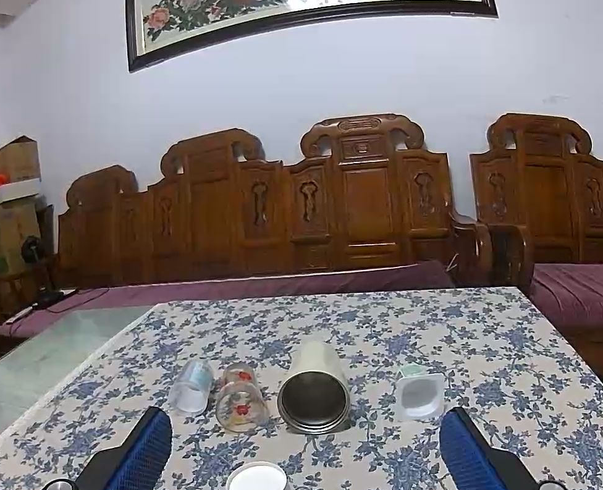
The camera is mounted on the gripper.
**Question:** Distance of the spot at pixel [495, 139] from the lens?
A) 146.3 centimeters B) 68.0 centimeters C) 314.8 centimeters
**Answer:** A)

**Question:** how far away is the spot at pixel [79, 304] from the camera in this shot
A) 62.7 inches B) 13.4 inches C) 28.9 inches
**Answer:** A)

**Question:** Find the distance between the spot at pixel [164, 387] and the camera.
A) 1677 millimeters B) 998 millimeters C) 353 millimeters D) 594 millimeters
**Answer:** D)

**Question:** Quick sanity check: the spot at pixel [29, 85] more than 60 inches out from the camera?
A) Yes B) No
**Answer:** A)

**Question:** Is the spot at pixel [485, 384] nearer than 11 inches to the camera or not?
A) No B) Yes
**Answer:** A)

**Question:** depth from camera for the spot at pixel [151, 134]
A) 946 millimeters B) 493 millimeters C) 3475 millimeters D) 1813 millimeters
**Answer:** D)

